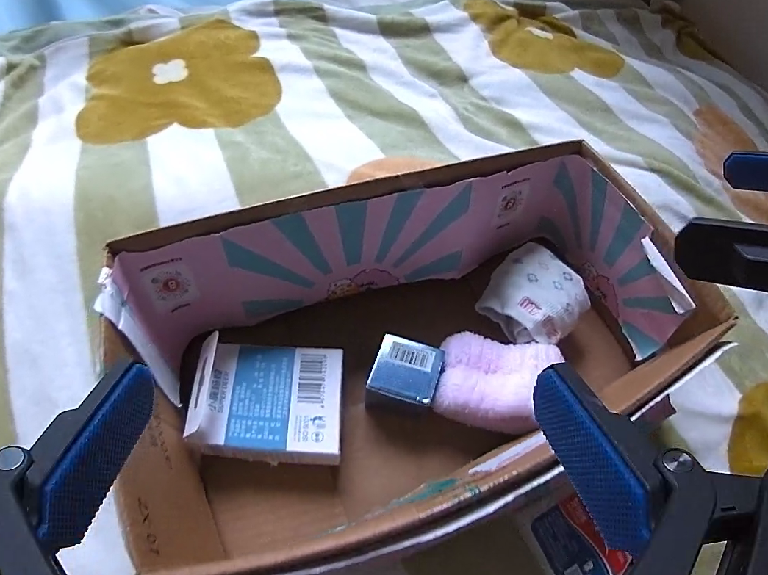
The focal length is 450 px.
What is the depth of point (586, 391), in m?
0.09
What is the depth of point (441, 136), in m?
0.45
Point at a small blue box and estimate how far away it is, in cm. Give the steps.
Location: (404, 371)
Edge pixels: (371, 367), (437, 386)
Span in the image = √((437 - 371)² + (386 - 367)²) = 69 px
Actual span ≈ 3.9 cm
Distance from the camera = focal length · actual span / span in the image = 450 · 3.9 / 69 = 25.4 cm
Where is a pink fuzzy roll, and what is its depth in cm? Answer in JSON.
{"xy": [492, 385], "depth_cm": 23.5}
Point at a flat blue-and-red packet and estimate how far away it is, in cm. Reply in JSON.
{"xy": [577, 551], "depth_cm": 18.6}
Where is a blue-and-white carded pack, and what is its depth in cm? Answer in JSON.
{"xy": [272, 404], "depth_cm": 23.4}
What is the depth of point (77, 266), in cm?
29.5
